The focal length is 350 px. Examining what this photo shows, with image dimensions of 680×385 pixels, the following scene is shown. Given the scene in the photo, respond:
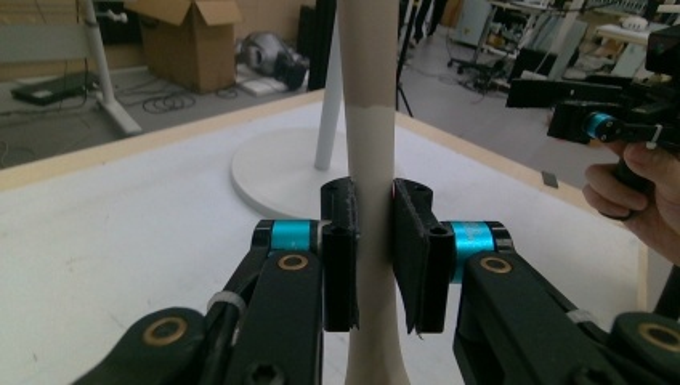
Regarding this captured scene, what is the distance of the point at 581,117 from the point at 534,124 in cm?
288.3

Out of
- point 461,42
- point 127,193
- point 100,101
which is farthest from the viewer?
point 461,42

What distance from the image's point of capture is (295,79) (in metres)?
2.351

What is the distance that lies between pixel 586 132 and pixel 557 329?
216 millimetres

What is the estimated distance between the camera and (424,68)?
3482 millimetres

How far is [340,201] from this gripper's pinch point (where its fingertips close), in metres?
0.031

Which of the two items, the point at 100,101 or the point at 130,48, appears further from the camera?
the point at 130,48

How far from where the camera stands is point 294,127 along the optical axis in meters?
0.488

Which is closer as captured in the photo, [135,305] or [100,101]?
[135,305]

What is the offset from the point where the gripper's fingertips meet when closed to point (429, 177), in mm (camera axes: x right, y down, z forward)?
(110, -25, 351)

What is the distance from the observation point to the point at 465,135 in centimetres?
229.5

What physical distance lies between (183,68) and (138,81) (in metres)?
0.311

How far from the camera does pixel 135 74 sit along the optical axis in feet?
7.101

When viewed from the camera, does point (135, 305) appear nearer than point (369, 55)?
No

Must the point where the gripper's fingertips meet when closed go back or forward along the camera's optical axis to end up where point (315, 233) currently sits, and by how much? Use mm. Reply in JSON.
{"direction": "back", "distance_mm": 29}

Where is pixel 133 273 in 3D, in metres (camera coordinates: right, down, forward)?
(-0.159, 0.064, 0.268)

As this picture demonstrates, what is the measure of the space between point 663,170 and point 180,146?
0.465 metres

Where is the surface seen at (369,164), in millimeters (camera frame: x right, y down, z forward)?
(8, -7, 86)

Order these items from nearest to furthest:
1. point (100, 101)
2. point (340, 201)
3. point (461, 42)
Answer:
point (340, 201)
point (100, 101)
point (461, 42)

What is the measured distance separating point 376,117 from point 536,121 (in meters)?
3.184

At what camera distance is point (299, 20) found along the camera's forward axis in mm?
2928

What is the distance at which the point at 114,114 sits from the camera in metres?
1.625

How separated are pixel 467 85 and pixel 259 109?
122.67 inches

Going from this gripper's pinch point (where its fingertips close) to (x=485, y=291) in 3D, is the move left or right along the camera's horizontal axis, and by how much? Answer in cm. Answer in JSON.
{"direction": "right", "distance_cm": 1.6}

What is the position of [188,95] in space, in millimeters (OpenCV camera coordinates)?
(-886, -564, 2040)

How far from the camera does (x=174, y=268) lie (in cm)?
27.7

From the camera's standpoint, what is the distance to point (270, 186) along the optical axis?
1.203ft
